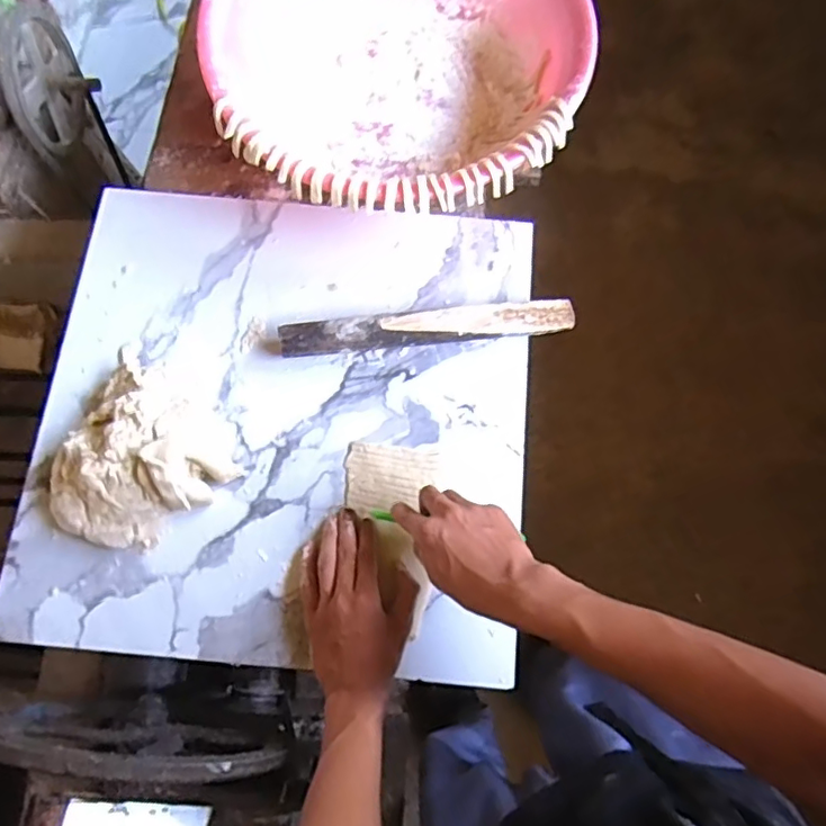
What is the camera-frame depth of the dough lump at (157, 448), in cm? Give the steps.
Opposite edges: (202, 388), (102, 547)
Physical size parallel to the image plane ≈ 18.0 cm
Size in the image = √((202 − 102)² + (547 − 388)²) = 188 px
Focal length ≈ 630 px
Distance from the camera = focal length × physical size / size in the image = 630 × 18.0 / 188 = 60.3 cm
